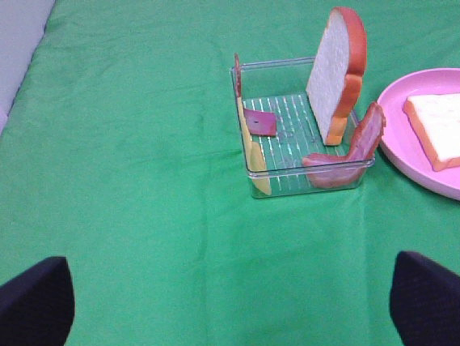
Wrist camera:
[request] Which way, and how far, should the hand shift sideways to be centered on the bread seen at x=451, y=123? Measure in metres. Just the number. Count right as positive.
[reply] +0.261
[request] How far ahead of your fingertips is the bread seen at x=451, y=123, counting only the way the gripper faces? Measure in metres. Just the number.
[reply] 0.353
